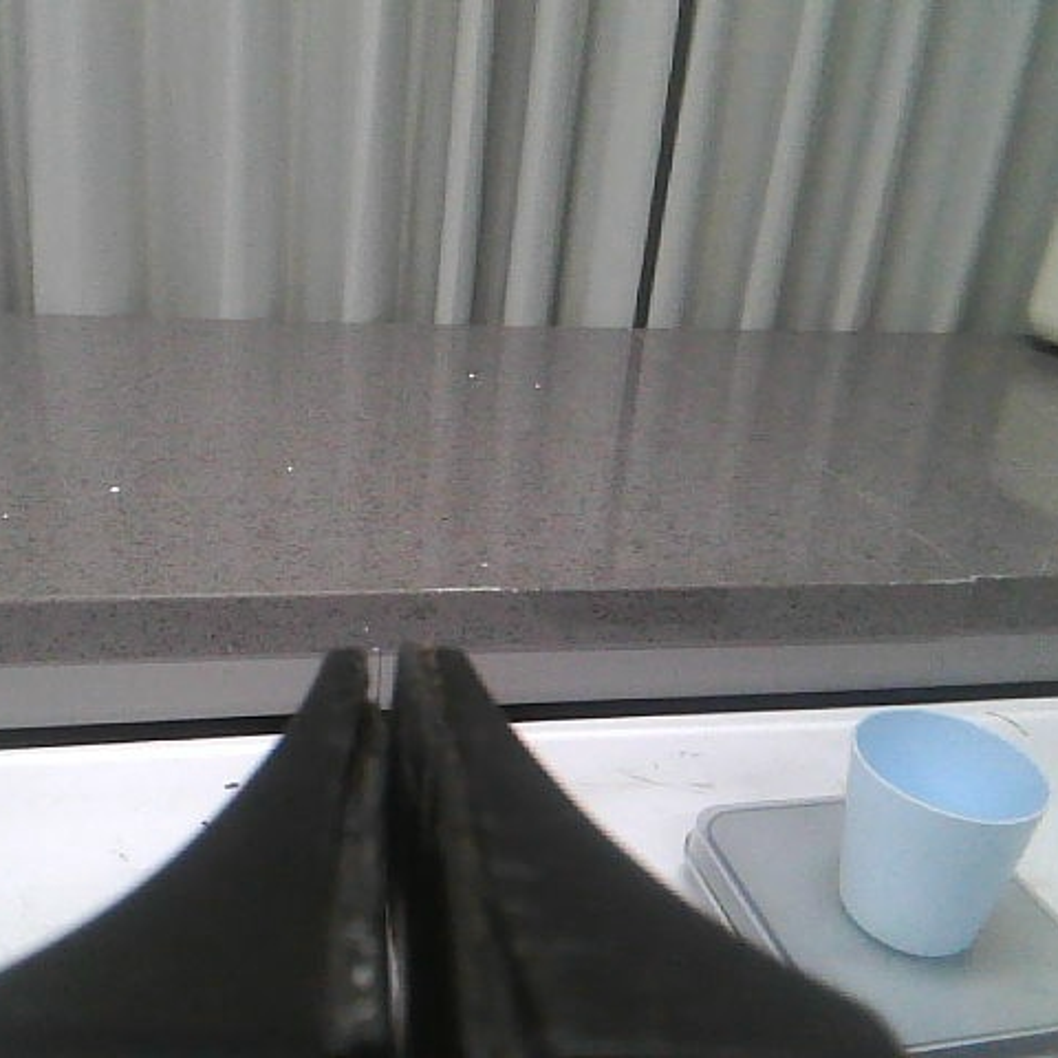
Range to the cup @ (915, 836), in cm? About 43.6 centimetres.
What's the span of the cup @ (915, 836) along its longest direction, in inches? Roughly 4.0 inches at its longest.
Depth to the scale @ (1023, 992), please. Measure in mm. About 452 millimetres.
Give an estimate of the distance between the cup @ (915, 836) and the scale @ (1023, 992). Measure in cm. Approximately 8.9 centimetres.
